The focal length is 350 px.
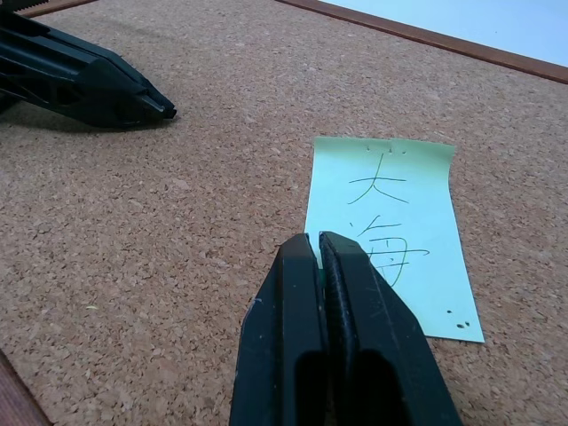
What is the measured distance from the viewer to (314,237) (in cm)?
11.1

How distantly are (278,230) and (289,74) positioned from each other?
0.11m

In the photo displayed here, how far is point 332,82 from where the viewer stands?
0.594 ft

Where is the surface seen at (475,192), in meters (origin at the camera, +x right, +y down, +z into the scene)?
(0.072, -0.008, 0.127)

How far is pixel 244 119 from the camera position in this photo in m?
0.16

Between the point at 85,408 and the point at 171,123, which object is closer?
the point at 85,408

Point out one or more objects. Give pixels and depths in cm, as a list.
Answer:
- green note (399,222): 11.6 cm

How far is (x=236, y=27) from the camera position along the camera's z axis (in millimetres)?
228

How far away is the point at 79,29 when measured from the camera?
0.22 meters

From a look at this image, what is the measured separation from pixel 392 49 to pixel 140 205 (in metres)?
0.18

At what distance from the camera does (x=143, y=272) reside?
0.333 feet

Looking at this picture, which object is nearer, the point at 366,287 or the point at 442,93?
the point at 366,287

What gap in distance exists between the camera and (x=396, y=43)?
0.22 meters

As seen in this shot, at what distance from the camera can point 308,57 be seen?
0.20 m

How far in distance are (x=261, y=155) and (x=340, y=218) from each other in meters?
0.04

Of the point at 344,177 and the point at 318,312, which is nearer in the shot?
the point at 318,312

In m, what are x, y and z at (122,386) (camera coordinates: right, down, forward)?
(-0.037, 0.041, 0.080)
